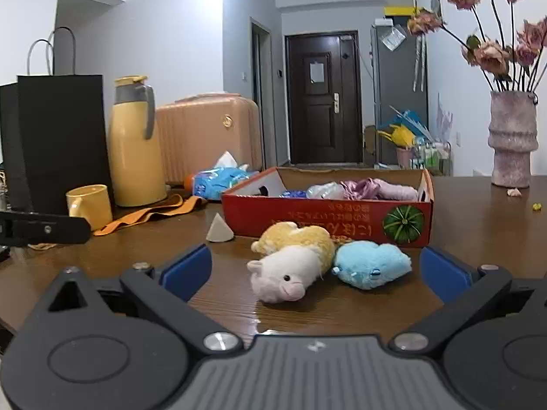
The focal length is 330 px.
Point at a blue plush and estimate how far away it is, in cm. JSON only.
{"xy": [366, 266], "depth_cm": 33.3}
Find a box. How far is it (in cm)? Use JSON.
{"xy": [252, 205], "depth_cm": 49.1}
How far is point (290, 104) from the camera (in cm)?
509.9
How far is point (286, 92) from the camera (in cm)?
506.8
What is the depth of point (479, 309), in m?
0.065
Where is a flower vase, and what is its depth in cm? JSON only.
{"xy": [514, 110], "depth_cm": 65.4}
